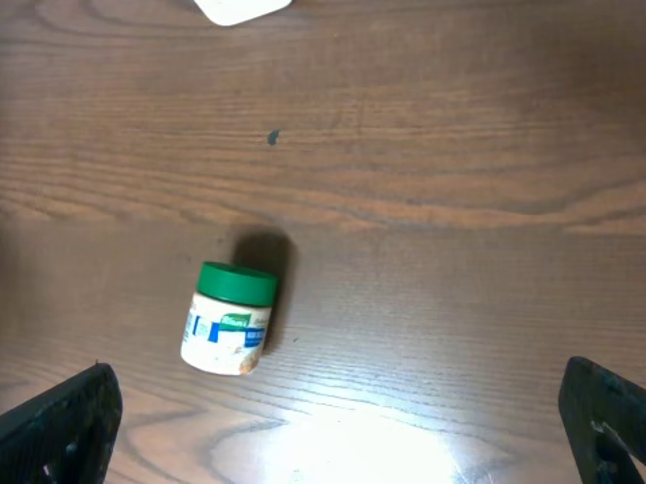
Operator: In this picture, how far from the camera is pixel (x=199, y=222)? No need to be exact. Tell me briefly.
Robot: In this image, the depth of pixel (x=199, y=222) is roughly 0.44 m.
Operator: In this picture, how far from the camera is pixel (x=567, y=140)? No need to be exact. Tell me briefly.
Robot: In this image, the depth of pixel (x=567, y=140) is roughly 0.34 m.
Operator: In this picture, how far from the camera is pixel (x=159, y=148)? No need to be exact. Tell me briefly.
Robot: In this image, the depth of pixel (x=159, y=148) is roughly 0.46 m.
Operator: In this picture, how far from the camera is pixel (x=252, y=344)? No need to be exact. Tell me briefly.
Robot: In this image, the depth of pixel (x=252, y=344) is roughly 0.36 m.
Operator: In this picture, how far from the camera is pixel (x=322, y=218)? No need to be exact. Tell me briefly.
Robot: In this image, the depth of pixel (x=322, y=218) is roughly 0.40 m.
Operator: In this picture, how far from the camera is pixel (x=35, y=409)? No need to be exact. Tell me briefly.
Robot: In this image, the depth of pixel (x=35, y=409) is roughly 0.07 m.
